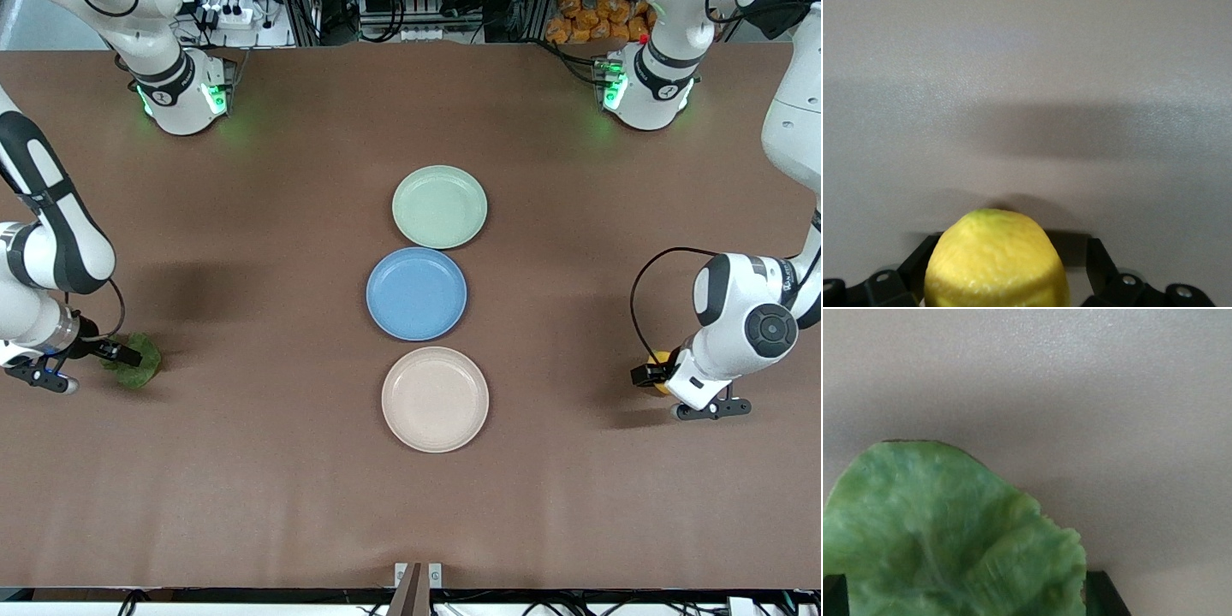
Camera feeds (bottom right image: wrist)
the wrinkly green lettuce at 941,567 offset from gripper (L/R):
Left: 0.011 meters.
